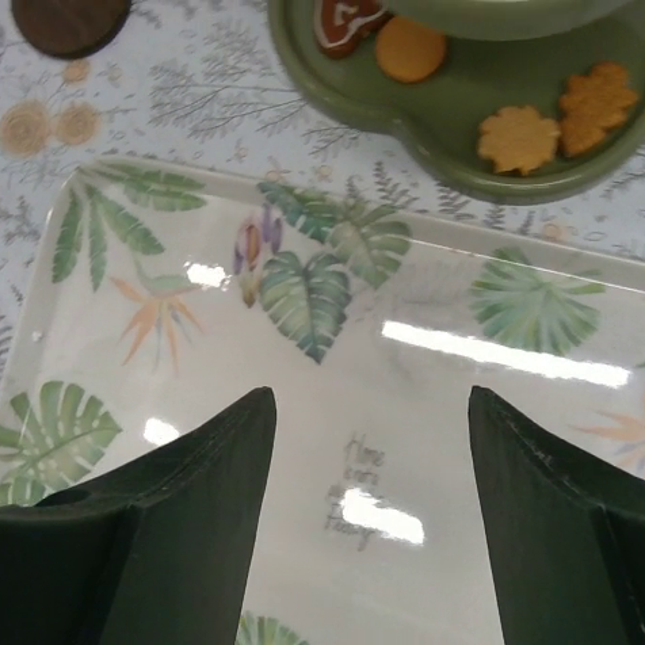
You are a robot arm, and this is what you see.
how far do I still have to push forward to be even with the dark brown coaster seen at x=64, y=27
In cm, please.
Looking down the gripper's axis, the fingertips are behind the dark brown coaster by 30.6 cm.
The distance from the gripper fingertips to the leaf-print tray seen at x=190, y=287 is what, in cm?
The Euclidean distance from the gripper fingertips to the leaf-print tray seen at x=190, y=287 is 21.9 cm.
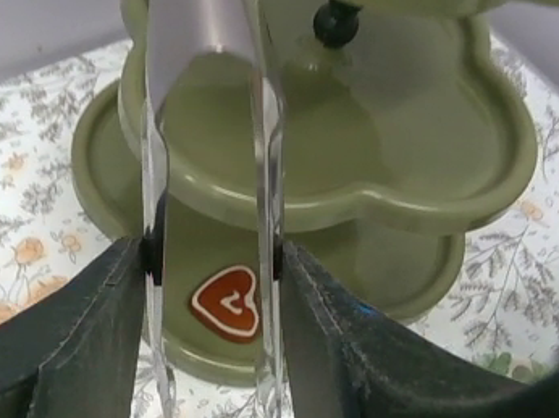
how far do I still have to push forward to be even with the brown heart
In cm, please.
Looking down the gripper's axis, the fingertips are behind the brown heart by 11.5 cm.
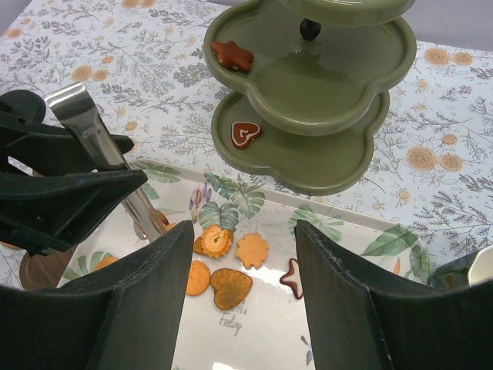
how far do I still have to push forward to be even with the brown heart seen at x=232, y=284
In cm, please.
Looking down the gripper's axis, the fingertips are behind the brown heart seen at x=232, y=284 by 6.9 cm.
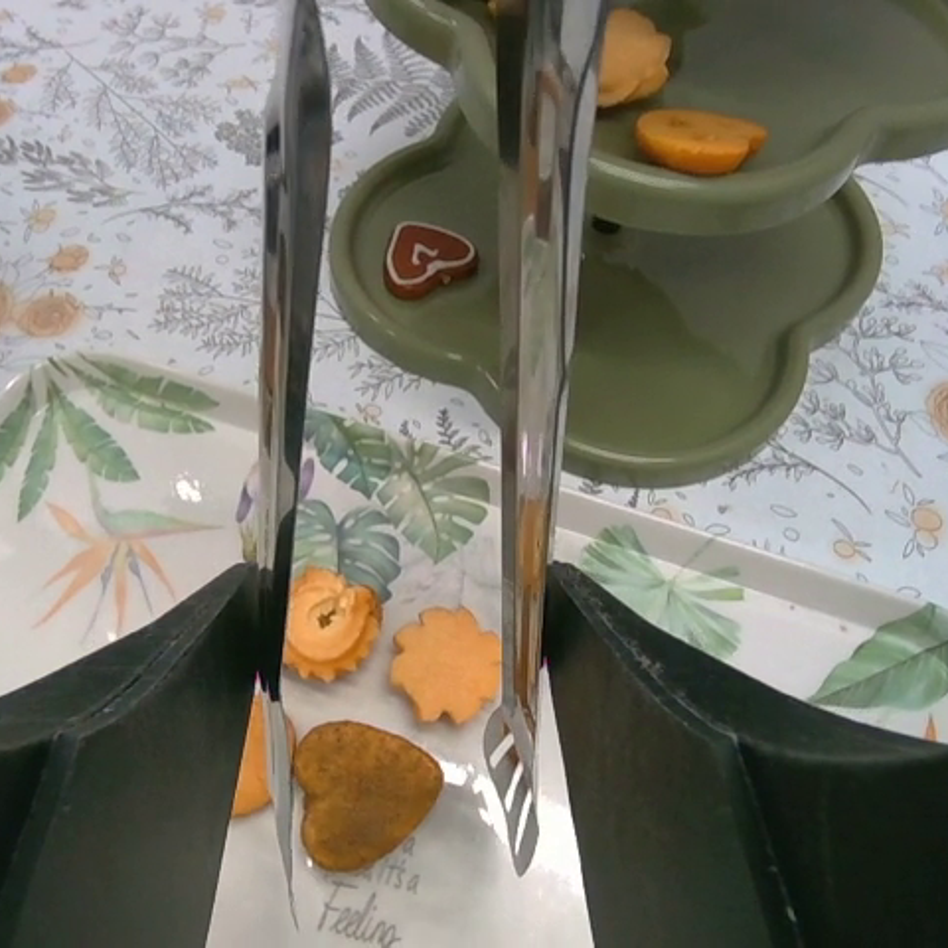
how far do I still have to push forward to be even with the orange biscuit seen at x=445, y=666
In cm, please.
Looking down the gripper's axis, the fingertips are behind the orange biscuit seen at x=445, y=666 by 5.2 cm.
